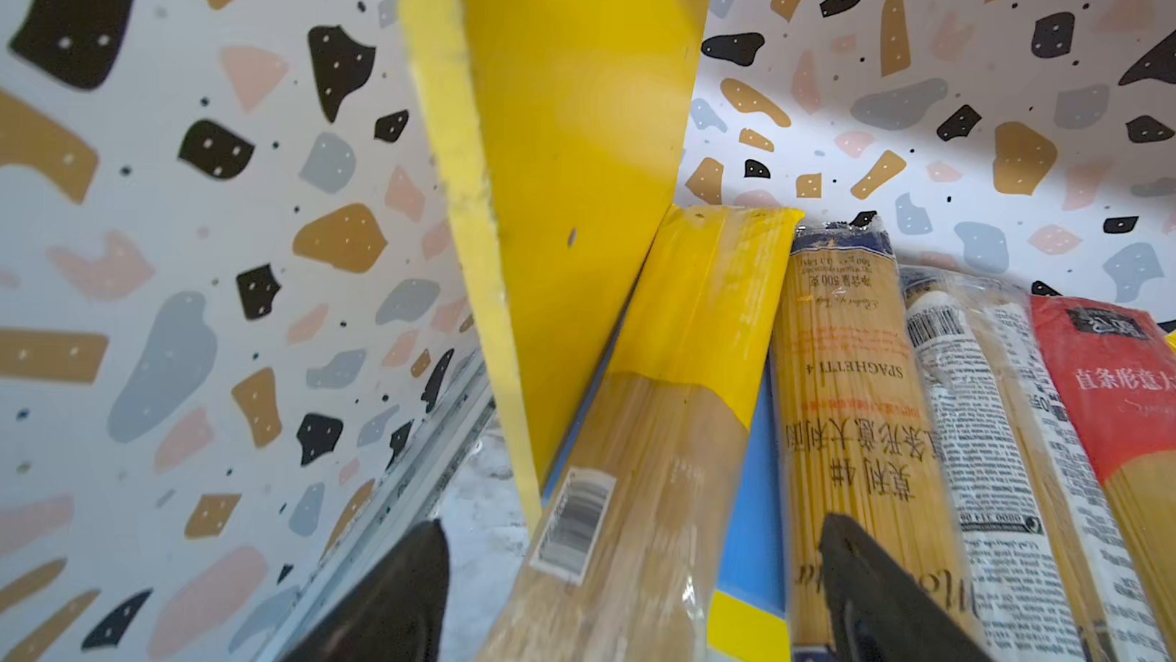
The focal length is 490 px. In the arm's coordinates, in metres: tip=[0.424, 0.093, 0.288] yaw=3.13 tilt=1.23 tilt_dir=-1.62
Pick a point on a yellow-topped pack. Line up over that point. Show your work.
Yellow-topped pack: pixel (703, 305)
Spot straight below the gripper: (607, 646)
Gap right in the picture ≈ 0.047 m
Gap up in the picture ≈ 0.138 m
Picture right, in the arm's axes = (cos(yaw), sin(yaw)) = (cos(3.13), sin(3.13)) = (-1.000, 0.012)
Picture up, in the arm's axes = (-sin(yaw), cos(yaw)) = (-0.012, -1.000)
Move = gap right · picture right + gap up · picture up = 0.047 · (-1.000, 0.012) + 0.138 · (-0.012, -1.000) = (-0.049, -0.137) m
New position = tip + move = (0.424, 0.093) + (-0.049, -0.137) = (0.375, -0.044) m
Length of the move = √((-0.049)² + (-0.137)²) = 0.145 m
Already lined up (within 0.02 m)? 0.145 ≥ 0.02, so no
